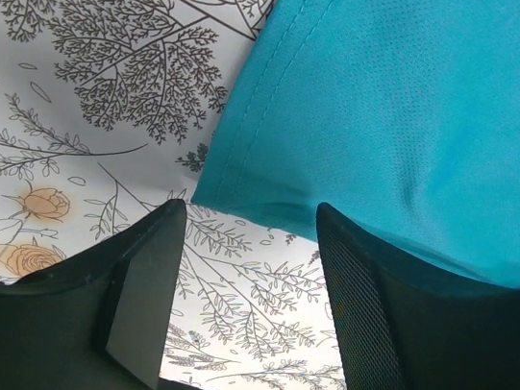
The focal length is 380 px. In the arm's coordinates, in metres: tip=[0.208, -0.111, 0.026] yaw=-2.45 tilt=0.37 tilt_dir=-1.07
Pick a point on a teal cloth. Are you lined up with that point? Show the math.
Teal cloth: pixel (398, 98)
Where the gripper would land: (246, 195)
Gap right in the picture ~ 0.057 m
Gap up in the picture ~ 0.042 m
Picture right, in the arm's axes = (cos(yaw), sin(yaw)) = (cos(-2.45), sin(-2.45)) = (-0.770, -0.638)
Picture up, in the arm's axes = (-sin(yaw), cos(yaw)) = (0.638, -0.770)
Move = gap right * picture right + gap up * picture up = 0.057 * (-0.770, -0.638) + 0.042 * (0.638, -0.770) = (-0.017, -0.069) m
Target = tip + move = (0.208, -0.111) + (-0.017, -0.069) = (0.191, -0.180) m
Length of the move = sqrt((-0.017)**2 + (-0.069)**2) = 0.071 m
Lined up (within 0.02 m)? 0.071 >= 0.02, so no
